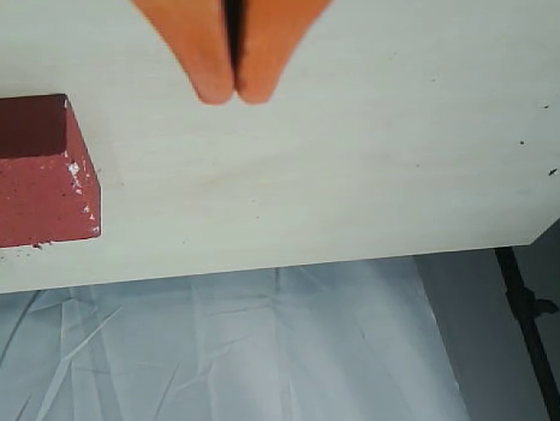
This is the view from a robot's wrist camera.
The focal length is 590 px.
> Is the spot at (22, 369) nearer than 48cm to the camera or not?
No
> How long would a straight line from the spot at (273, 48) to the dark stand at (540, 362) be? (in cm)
73.3
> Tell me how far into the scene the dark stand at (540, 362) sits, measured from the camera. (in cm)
72.6
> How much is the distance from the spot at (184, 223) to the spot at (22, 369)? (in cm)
26.9
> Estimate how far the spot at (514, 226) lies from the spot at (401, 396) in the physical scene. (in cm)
23.6
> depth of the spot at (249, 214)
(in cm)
58.1
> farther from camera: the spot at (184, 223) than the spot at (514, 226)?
No
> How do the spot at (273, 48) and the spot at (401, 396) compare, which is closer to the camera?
spot at (273, 48)
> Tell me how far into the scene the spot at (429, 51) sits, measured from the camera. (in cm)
41.6
